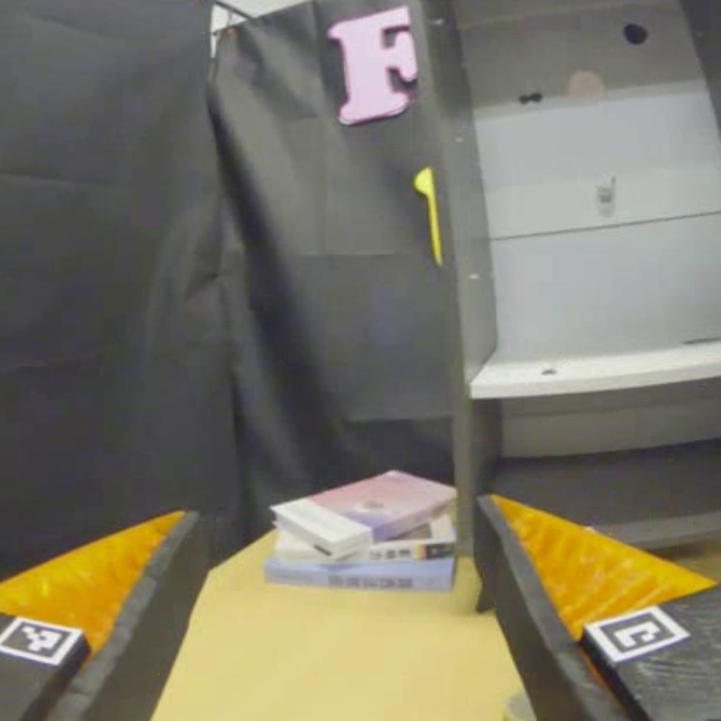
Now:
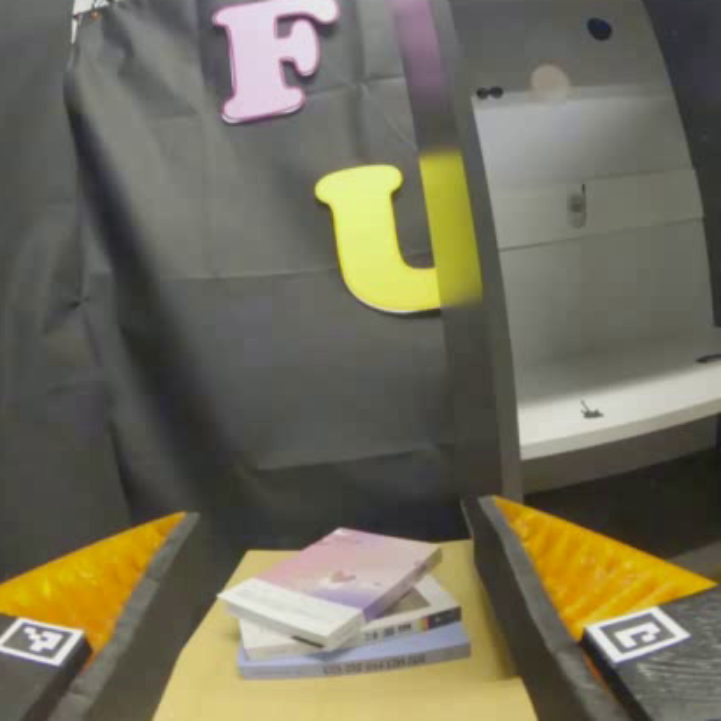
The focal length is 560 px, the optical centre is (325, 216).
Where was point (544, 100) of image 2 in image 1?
[578, 103]
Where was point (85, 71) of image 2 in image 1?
[223, 81]
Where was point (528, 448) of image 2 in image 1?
[483, 390]
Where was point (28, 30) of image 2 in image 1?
[173, 49]
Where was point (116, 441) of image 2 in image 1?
[238, 391]
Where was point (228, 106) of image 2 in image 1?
[344, 109]
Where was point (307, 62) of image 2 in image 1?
[409, 69]
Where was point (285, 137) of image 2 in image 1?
[391, 136]
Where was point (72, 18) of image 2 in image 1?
[211, 35]
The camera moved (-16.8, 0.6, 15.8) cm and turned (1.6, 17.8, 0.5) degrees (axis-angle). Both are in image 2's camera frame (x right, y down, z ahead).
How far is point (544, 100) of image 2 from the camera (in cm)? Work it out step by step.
Match in image 1: (578, 103)
Lens distortion: too large to triangulate
Estimated depth ≈ 70.8 cm
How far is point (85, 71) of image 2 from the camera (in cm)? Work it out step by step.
Match in image 1: (223, 81)
Lens distortion: too large to triangulate
Estimated depth ≈ 121.2 cm
